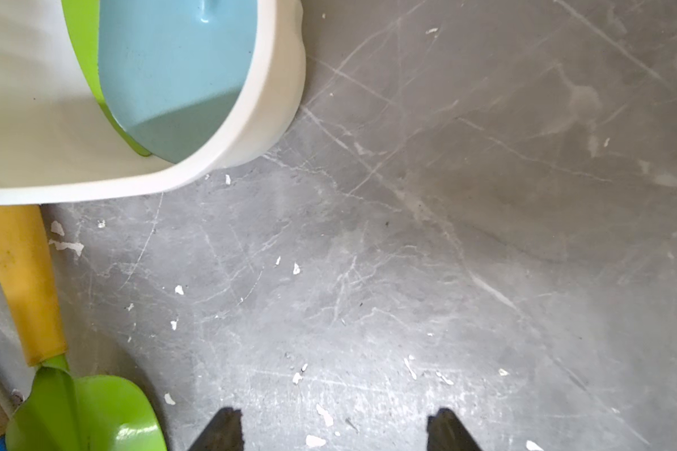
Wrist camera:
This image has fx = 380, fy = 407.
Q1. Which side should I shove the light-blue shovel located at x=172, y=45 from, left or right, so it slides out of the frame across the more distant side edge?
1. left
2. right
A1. 1. left

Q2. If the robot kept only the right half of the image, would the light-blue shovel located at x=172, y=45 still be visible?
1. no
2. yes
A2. 1. no

